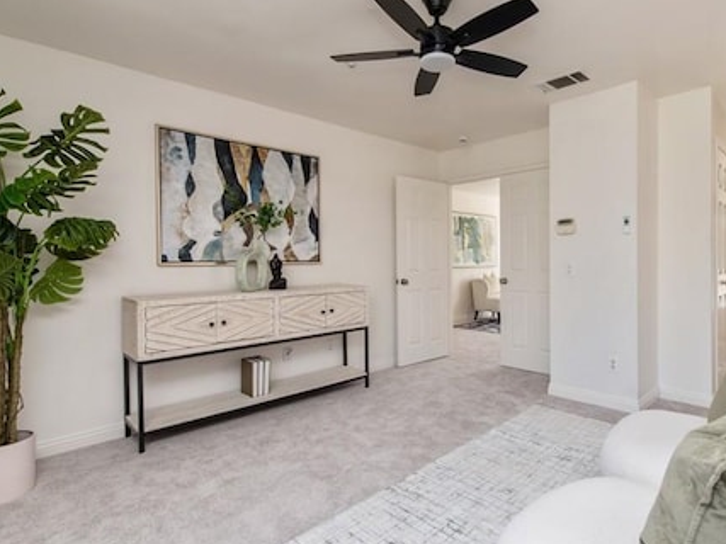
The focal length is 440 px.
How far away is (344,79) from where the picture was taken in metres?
3.30

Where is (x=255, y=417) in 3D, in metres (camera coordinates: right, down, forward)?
(-0.78, 1.10, 3.56)

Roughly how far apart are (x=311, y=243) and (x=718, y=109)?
3781mm

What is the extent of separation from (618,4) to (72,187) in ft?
10.6

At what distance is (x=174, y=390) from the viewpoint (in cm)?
357

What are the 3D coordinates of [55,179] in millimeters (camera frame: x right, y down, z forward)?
(-1548, -482, 2552)

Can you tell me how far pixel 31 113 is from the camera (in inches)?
121

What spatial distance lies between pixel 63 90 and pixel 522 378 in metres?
4.27

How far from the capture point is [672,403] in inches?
130

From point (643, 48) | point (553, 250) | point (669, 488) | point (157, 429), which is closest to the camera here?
point (669, 488)

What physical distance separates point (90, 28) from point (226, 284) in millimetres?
1884

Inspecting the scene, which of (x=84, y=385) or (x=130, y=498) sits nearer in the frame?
(x=130, y=498)

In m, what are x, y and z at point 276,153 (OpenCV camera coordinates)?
(-0.72, -1.05, 4.04)

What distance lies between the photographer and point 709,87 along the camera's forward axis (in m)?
3.06

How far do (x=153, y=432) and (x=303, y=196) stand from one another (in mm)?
2201

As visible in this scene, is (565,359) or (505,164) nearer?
(565,359)

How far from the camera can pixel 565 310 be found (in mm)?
3623

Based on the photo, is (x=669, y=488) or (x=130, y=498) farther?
(x=130, y=498)

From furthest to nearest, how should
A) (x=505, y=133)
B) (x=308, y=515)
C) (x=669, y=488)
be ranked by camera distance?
(x=505, y=133), (x=308, y=515), (x=669, y=488)

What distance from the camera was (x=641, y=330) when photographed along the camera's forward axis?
3189mm

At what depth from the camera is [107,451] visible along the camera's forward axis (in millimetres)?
3134

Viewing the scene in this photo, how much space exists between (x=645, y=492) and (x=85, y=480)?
9.26ft

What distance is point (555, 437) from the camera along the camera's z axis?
2.78m
